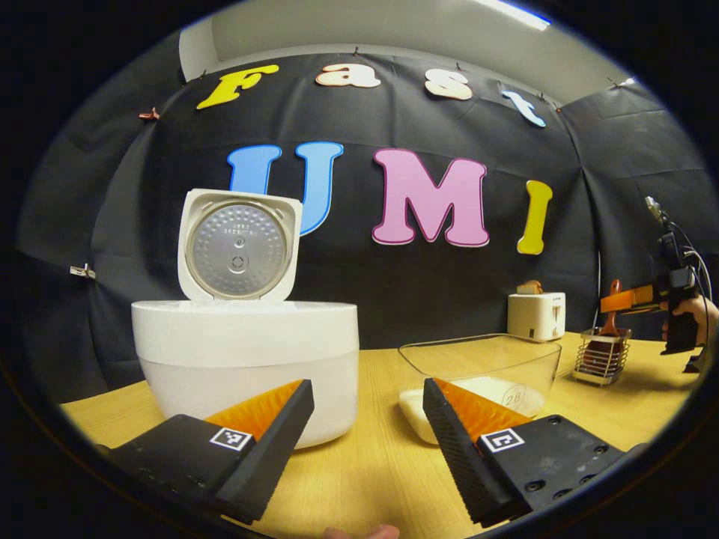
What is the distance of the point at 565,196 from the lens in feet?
1.960

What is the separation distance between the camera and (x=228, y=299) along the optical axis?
38.5cm

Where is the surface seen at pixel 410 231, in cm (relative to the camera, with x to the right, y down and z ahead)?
(13.4, -11.4, 61.2)

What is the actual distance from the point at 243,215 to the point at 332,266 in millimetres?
289

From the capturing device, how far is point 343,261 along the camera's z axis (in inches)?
24.25

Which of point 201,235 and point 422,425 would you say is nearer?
point 422,425

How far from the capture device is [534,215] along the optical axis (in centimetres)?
62.8

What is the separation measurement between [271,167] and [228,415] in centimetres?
64.5

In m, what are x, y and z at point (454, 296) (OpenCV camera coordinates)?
(0.280, 0.088, 0.660)

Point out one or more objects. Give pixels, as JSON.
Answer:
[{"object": "bench", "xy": [371, 465]}, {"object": "rice cooker", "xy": [243, 359]}]

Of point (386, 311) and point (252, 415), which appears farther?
point (386, 311)

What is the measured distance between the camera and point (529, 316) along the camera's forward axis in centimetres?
57.1

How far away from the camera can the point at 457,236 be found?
61.8 cm

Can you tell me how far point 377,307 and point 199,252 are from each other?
46.4cm

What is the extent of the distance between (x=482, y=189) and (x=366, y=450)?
0.753 metres

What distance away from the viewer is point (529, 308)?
578mm

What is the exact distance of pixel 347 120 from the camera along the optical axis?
0.584 meters

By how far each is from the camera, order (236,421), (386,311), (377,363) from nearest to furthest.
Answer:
(236,421) < (377,363) < (386,311)
